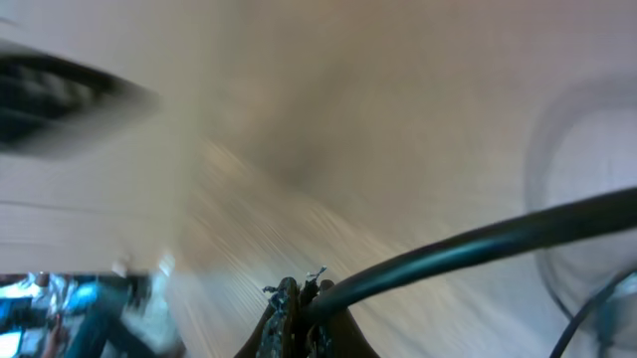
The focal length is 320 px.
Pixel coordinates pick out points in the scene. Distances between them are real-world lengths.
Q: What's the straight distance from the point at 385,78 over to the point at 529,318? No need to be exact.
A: 327 mm
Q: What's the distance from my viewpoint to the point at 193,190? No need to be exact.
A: 836 mm
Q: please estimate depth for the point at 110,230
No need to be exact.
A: 732 mm
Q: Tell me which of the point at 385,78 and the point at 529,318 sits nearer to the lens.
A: The point at 529,318
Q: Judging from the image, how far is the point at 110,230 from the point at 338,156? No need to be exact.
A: 578 mm
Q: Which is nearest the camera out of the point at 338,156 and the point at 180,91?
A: The point at 338,156
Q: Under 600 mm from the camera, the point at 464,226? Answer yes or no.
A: Yes
